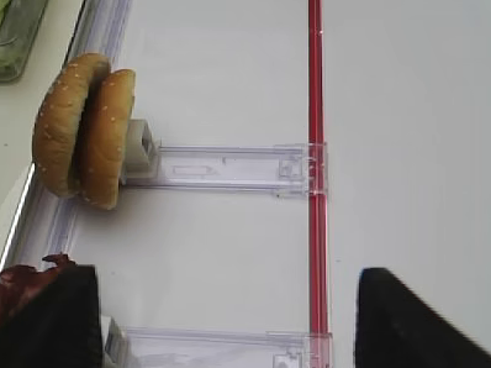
| remaining fingertip advance to the bun at x=57, y=122 (metres) | 0.212 |
| lateral move to align with the bun at x=57, y=122 (metres; use signs: + is right) | -0.092 |
